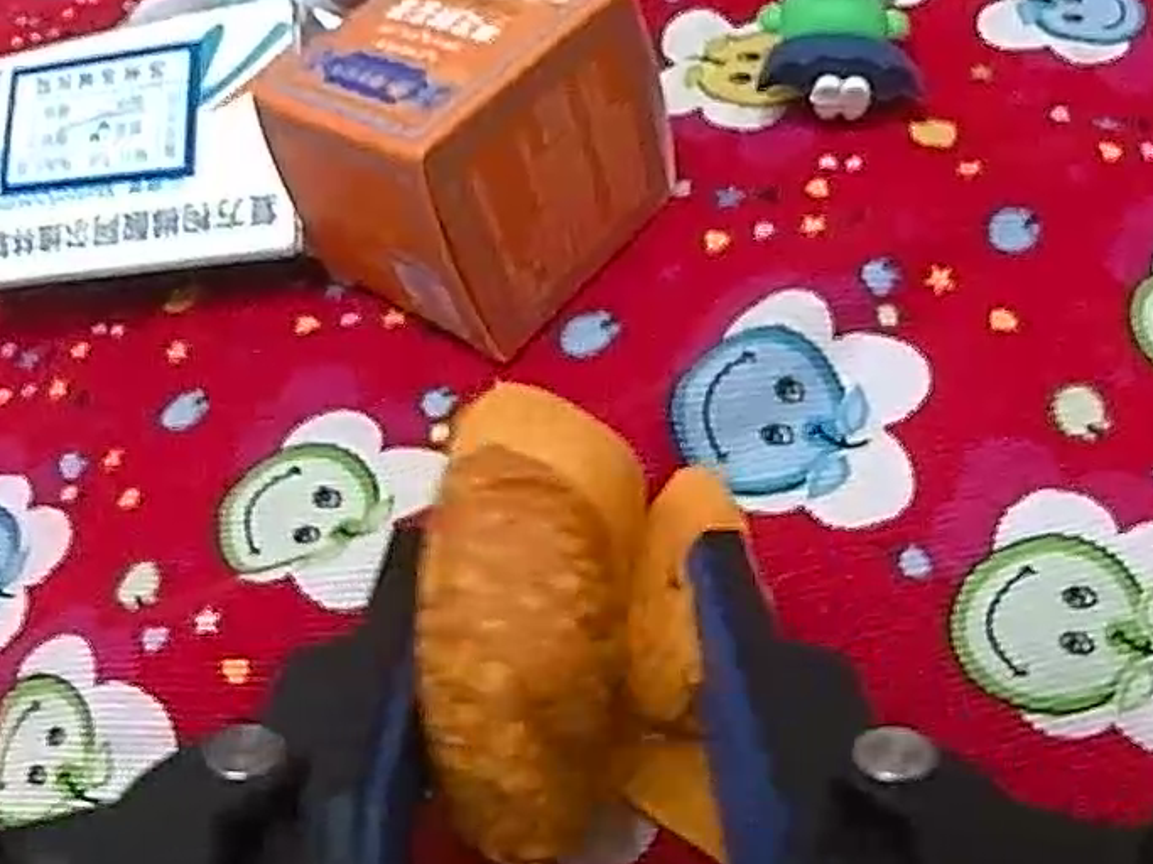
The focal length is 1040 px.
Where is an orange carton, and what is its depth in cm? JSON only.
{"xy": [468, 144], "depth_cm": 14.3}
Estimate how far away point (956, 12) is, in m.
0.20
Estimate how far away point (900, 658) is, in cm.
12.0
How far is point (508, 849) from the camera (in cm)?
9.3
